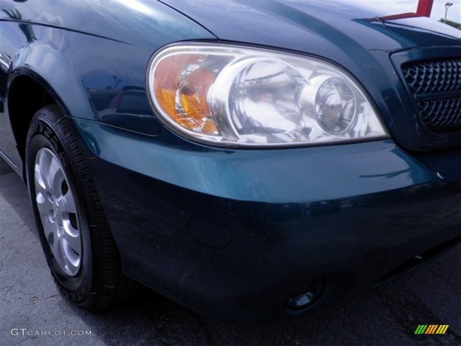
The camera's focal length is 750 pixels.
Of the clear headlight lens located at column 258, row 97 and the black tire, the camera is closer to the clear headlight lens.
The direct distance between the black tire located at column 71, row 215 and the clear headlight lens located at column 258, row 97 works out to 0.76 m.
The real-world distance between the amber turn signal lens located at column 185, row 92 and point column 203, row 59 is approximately 0.10 m.
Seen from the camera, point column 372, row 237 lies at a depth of 1.87 m.
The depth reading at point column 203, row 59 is 1.90 m.
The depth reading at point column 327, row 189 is 1.80 m.
